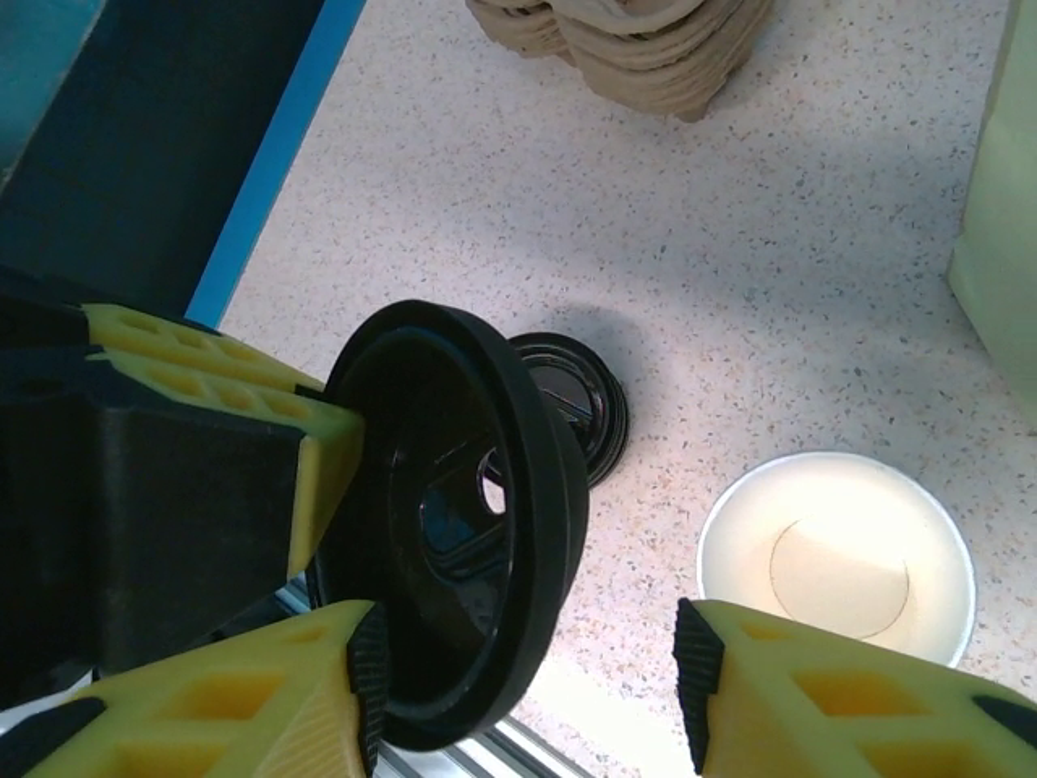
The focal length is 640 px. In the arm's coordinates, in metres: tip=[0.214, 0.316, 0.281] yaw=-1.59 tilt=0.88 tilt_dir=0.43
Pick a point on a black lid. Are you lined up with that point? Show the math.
Black lid: pixel (574, 380)
Going straight down, the gripper lands at: (777, 605)
Offset right in the picture ≈ -0.087 m
Offset up in the picture ≈ 0.121 m
Picture right, in the arm's axes = (cos(yaw), sin(yaw)) = (cos(-1.59), sin(-1.59)) = (-0.019, -1.000)
Picture up, in the arm's axes = (-sin(yaw), cos(yaw)) = (1.000, -0.019)
Move = offset right × picture right + offset up × picture up = -0.087 × (-0.019, -1.000) + 0.121 × (1.000, -0.019) = (0.123, 0.085) m
Target = tip + move = (0.214, 0.316) + (0.123, 0.085) = (0.337, 0.401) m
Distance to move = √(0.123² + 0.085²) = 0.150 m
Lined up (within 0.02 m)? 0.150 ≥ 0.02, so no
